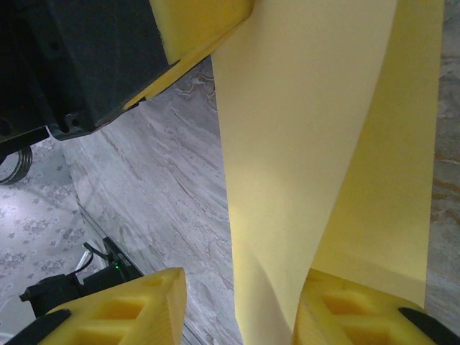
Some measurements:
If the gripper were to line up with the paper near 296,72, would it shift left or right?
Right
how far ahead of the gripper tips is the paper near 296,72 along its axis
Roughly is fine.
2 inches
